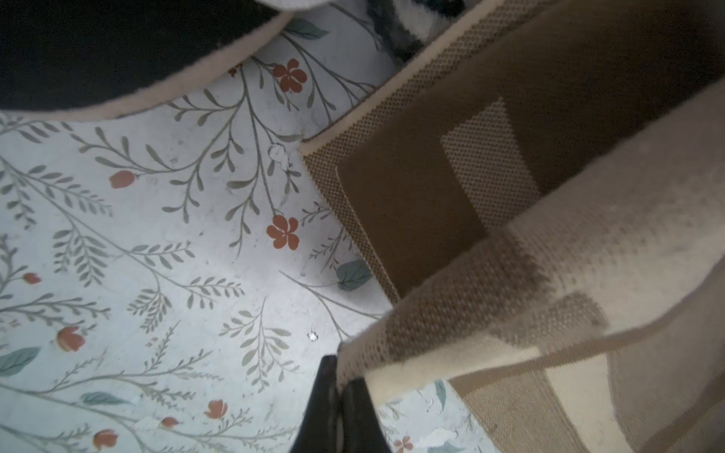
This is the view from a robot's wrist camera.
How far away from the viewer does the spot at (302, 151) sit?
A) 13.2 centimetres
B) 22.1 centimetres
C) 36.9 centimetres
A
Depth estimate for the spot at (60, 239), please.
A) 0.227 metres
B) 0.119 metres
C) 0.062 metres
B
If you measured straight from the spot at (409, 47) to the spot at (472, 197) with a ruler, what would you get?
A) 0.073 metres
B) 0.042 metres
A
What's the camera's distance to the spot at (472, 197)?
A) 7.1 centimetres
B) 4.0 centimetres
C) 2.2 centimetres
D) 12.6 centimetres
D
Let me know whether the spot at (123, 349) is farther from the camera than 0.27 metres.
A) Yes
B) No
B
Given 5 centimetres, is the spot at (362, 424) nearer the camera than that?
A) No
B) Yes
A
